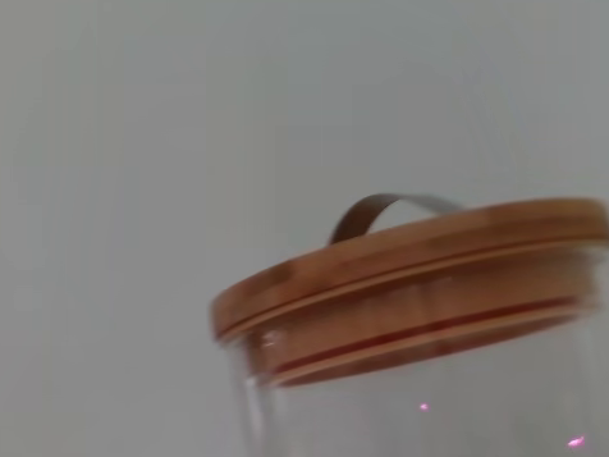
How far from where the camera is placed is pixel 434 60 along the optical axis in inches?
14.25

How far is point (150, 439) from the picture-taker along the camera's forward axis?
0.56 meters

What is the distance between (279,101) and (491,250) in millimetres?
254

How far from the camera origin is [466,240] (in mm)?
228

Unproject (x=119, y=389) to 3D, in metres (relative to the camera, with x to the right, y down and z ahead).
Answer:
(-0.137, 0.120, 0.576)

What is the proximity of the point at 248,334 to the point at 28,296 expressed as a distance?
1.323 feet

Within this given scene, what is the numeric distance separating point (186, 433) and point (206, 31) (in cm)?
27.6

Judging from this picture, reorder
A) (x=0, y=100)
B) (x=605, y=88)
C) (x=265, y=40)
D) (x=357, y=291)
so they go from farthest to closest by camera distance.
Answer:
1. (x=0, y=100)
2. (x=265, y=40)
3. (x=605, y=88)
4. (x=357, y=291)

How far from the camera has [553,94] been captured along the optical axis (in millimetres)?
338

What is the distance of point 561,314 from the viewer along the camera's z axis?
0.828 feet

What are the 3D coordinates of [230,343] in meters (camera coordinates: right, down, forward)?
(-0.027, 0.043, 0.286)

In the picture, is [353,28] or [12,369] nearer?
[353,28]

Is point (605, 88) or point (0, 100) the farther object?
point (0, 100)

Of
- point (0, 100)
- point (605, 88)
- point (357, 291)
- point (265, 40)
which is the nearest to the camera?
point (357, 291)

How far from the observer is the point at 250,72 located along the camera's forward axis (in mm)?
480

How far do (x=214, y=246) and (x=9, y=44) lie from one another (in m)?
0.24

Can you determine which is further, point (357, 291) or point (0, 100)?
point (0, 100)

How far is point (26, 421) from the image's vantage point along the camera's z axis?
63.0 centimetres

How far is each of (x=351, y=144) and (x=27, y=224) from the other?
31.8cm

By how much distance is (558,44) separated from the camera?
1.096 ft

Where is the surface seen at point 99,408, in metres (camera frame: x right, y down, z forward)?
(-0.156, 0.137, 0.588)

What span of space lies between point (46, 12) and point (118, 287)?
0.21 metres

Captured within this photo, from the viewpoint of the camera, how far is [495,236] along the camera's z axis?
0.751 feet
